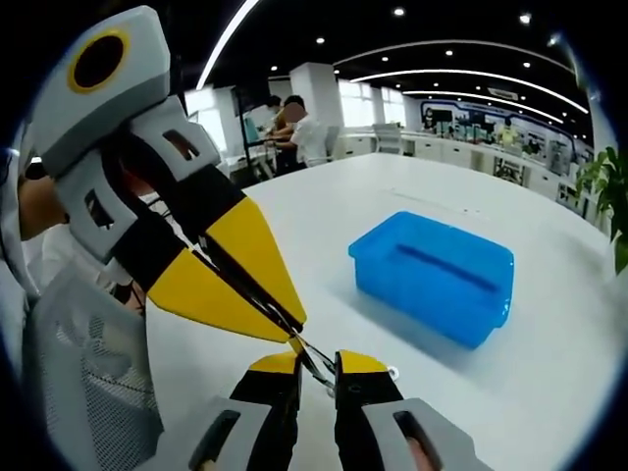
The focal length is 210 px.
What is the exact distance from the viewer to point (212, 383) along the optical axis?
0.15m

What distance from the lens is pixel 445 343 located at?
0.502 ft

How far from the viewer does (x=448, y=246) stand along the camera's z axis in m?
0.23

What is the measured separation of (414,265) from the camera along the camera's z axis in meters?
0.25

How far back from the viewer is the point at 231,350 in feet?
0.59

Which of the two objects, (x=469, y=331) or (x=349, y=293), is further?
(x=349, y=293)

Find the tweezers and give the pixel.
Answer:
(306, 345)

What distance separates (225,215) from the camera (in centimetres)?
6.2

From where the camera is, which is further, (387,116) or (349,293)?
(387,116)

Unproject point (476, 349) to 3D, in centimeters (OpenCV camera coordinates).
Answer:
(15.1, 9.5, 13.6)

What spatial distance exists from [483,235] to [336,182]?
443 millimetres

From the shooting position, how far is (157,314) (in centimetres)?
22.8

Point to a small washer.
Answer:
(392, 371)

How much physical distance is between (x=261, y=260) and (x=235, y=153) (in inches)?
177.67

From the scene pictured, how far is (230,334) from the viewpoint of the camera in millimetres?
198

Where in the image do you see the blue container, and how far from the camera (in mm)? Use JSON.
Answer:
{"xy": [437, 270], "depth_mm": 232}

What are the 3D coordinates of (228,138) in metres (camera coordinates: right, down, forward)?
(-1.817, -2.276, 3.547)

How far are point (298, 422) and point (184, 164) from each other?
0.18 metres

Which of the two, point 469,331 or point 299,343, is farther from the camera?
point 469,331

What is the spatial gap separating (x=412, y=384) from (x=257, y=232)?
0.17 meters
